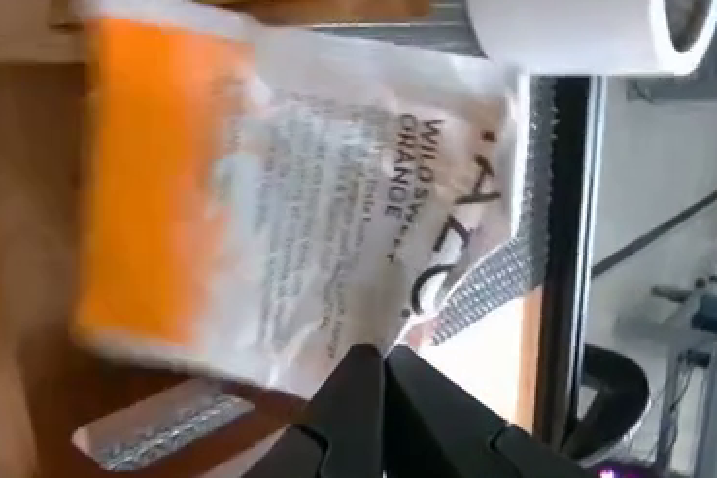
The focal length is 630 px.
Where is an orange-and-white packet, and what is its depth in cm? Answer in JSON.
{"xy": [302, 179], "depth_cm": 11.3}
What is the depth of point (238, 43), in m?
0.11
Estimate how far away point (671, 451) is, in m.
2.92
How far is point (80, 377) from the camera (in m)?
0.15
